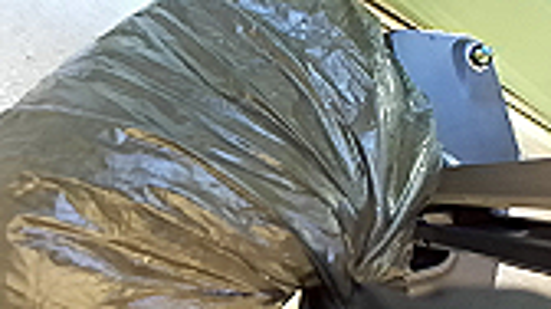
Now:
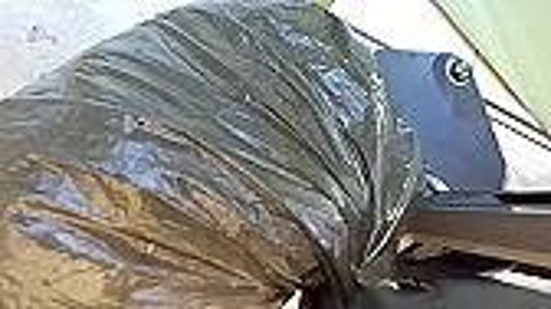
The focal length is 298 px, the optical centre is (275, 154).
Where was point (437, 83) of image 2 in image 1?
[456, 67]
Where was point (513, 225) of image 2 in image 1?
[530, 176]
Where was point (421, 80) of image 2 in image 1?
[440, 62]
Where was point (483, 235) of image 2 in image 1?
[500, 187]
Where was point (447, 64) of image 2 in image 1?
[467, 48]
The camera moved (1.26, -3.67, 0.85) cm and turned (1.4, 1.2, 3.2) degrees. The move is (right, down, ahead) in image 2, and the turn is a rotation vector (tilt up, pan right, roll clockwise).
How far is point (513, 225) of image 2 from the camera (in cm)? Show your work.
In image 1: (530, 176)
Lens distortion: small
Without the rotation = (530, 176) rotated by (-1.4, -1.2, -3.2) degrees = (521, 169)
Parallax in y = 169 - 225 = -56 px
Pixels from centre = 169 - 154 = 15 px
Depth = (focal length × move down - pixels from centre × move ahead) / parallax = (298 × (-3.67) - 15 × 0.85) / (-56) = (-1093.66 - 12.75) / (-56) = -1106.41 / (-56) = 19.8 cm
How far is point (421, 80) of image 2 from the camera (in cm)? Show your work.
In image 1: (440, 62)
Lens distortion: small
Without the rotation = (440, 62) rotated by (-1.4, -1.2, -3.2) degrees = (426, 62)
Parallax in y = 62 - 80 = -18 px
Pixels from centre = 62 - 154 = -92 px
Depth = (focal length × move down - pixels from centre × move ahead) / parallax = (298 × (-3.67) - (-92) × 0.85) / (-18) = (-1093.66 - (-78.2)) / (-18) = -1015.46 / (-18) = 56.4 cm
